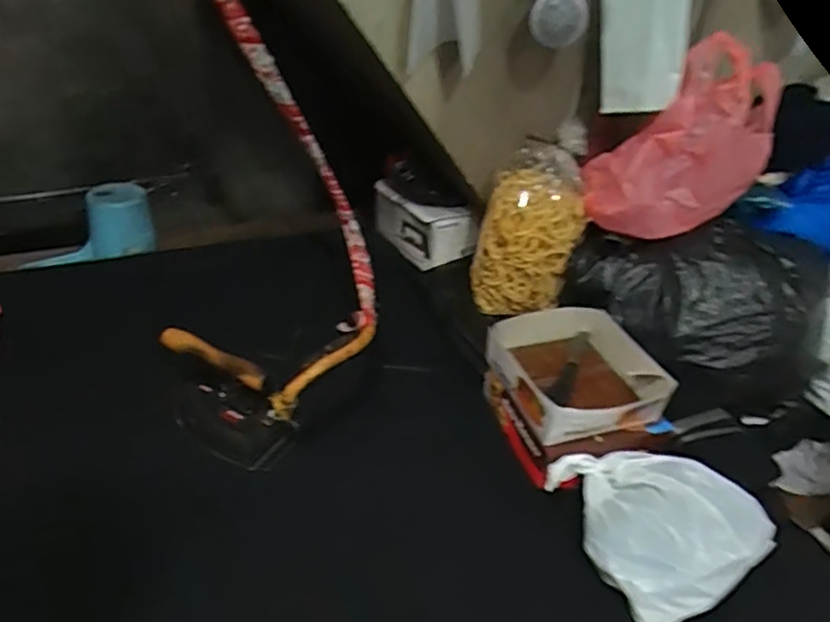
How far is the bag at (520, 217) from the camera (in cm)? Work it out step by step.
Edges: (569, 117), (502, 315)
True span ≈ 36.0 cm
Apparent span = sqrt((569 - 502)^2 + (315 - 117)^2) = 209 px
Focal length ≈ 640 px
Distance from the camera = focal length * true span / apparent span = 640 * 36.0 / 209 = 110.2 cm
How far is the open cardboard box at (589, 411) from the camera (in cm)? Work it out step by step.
Edges: (483, 385), (678, 385)
True span ≈ 29.0 cm
Apparent span = 678 - 483 = 195 px
Distance from the camera = focal length * true span / apparent span = 640 * 29.0 / 195 = 95.2 cm
